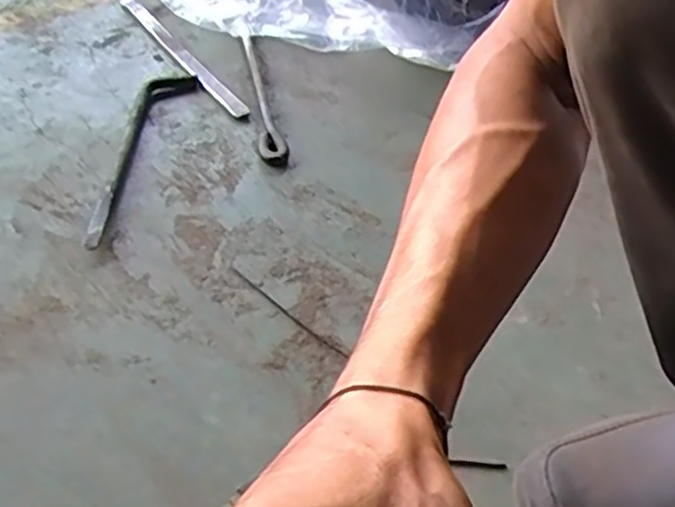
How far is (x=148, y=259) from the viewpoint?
59.5cm

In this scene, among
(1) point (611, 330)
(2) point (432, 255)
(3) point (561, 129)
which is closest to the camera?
(2) point (432, 255)

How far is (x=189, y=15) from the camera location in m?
0.907

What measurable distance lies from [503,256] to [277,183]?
0.394 m

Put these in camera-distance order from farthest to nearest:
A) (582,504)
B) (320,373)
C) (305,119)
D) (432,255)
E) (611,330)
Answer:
1. (305,119)
2. (611,330)
3. (320,373)
4. (582,504)
5. (432,255)

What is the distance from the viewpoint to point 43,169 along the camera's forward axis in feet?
2.171

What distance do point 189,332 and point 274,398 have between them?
0.085m

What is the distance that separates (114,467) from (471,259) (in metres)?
0.290

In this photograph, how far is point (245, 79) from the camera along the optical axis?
80.3 centimetres

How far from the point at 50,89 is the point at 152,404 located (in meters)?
0.411

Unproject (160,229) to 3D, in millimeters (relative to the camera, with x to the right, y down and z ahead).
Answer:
(-150, -21, 623)

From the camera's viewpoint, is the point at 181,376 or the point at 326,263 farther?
the point at 326,263

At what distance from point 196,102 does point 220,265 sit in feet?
0.806

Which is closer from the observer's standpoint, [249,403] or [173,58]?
[249,403]

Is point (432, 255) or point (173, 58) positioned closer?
point (432, 255)

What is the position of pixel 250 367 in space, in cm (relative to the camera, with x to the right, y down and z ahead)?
(-6.2, 8.1, 52.8)

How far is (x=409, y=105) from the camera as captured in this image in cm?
80.6

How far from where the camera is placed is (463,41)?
2.779 ft

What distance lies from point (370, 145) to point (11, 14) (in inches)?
17.96

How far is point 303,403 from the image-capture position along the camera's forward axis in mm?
509

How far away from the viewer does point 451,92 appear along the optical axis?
37.7 centimetres

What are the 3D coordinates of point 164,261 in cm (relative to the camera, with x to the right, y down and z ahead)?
(-14.1, 0.7, 59.6)

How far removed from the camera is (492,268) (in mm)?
301
